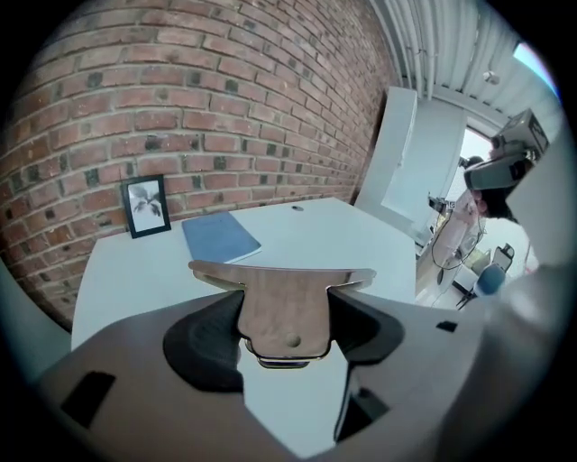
Q1. How far away from the viewer does the white table at (361, 239) sit? Use a full sentence.
A1. The z-distance from the camera to the white table at (361, 239) is 47.8 centimetres.

Q2. I need to know: is the surface at (406, 284) nearer the camera than the surface at (275, 143) is? (yes/no)
A2. yes

Q3. How much distance separates the camera from the surface at (229, 113)? Use a full sentence.
A3. The distance from the camera to the surface at (229, 113) comes out to 30.1 centimetres.

Q4. Say the depth of the surface at (267, 253). Use a full sentence.
A4. Looking through the camera, the surface at (267, 253) is about 32.1 centimetres away.

Q5. How far is it from the surface at (267, 253) over to the white table at (361, 239)? Use a full sentence.
A5. The 3D distance between the surface at (267, 253) and the white table at (361, 239) comes to 36.2 centimetres.

Q6. From where the camera sits, does the surface at (329, 235) lie nearer than the surface at (272, 284)? (yes/no)
A6. no

Q7. what is distance of the surface at (293, 187) to the camera
Use a full sentence.
A7. The camera sees the surface at (293, 187) at a depth of 65.3 centimetres.

